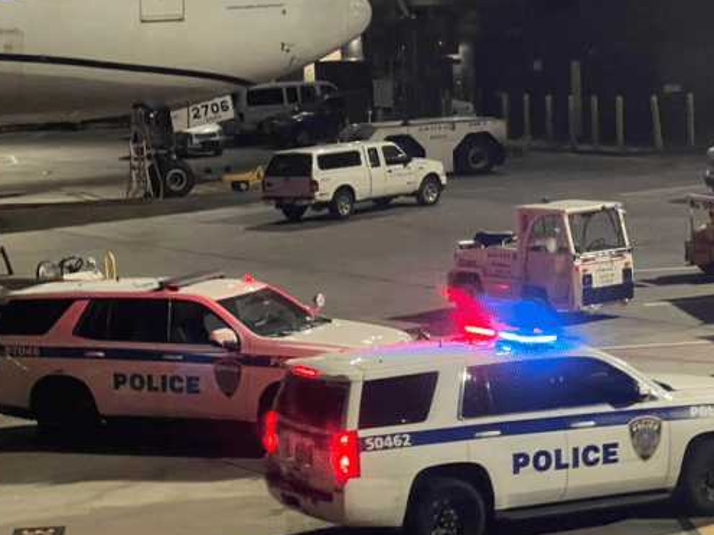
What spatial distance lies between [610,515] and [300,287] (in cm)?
1418

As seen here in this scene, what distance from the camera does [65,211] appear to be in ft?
131

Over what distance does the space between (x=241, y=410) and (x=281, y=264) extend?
1389 cm

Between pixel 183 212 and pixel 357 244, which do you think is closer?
pixel 357 244

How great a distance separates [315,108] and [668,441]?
44628mm

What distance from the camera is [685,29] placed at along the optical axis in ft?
185

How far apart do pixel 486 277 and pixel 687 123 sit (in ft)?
112

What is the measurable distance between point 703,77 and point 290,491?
46622 mm

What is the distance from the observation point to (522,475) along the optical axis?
12.2 metres

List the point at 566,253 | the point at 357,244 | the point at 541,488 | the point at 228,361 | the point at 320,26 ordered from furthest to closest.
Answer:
the point at 320,26 → the point at 357,244 → the point at 566,253 → the point at 228,361 → the point at 541,488

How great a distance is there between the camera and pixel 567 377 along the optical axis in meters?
12.6

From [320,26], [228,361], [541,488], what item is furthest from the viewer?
[320,26]

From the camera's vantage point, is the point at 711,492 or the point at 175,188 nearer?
the point at 711,492

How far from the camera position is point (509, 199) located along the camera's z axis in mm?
38879

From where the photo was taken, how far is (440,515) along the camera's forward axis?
12014mm

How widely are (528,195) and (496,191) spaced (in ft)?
5.06

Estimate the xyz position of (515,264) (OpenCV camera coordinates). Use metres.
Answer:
(2.49, -0.05, 23.43)

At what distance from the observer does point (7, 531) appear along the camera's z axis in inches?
528

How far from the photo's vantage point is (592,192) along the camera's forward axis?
4004cm

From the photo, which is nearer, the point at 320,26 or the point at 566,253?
the point at 566,253

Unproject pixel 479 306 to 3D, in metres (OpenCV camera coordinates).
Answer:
(1.91, 0.61, 23.21)

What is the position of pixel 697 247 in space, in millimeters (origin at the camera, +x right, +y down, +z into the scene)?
(6157, -365, 26979)

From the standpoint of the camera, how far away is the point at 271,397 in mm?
15750
